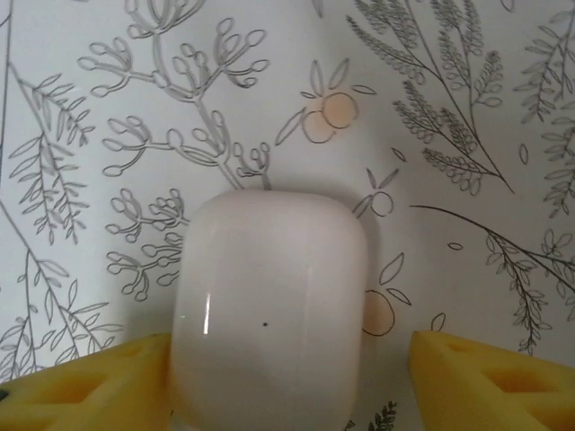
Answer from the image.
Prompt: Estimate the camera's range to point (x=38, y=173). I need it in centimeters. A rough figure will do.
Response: 10 cm

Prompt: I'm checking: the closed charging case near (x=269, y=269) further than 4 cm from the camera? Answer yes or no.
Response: Yes

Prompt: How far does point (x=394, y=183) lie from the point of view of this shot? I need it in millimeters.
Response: 99 mm

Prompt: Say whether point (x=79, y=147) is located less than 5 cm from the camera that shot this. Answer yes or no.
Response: No

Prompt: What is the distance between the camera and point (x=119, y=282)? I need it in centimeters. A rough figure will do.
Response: 10 cm

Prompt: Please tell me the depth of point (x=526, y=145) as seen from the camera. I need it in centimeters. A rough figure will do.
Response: 10 cm

